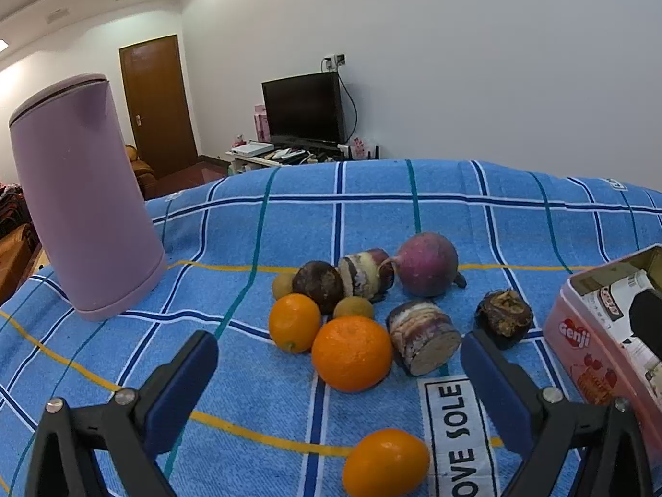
check: width of the big orange at 352,348 < 4 inches? Yes or no?
Yes.
between the big orange at 352,348 and the purple round radish at 424,261 which is further from camera
The purple round radish.
Compute the depth of the tall lilac kettle at 94,227 in camera coordinates. No need to be exact.
~8 inches.
Report the depth value at the dark wrinkled fruit at 318,279. No need to be exact.
~9 inches.
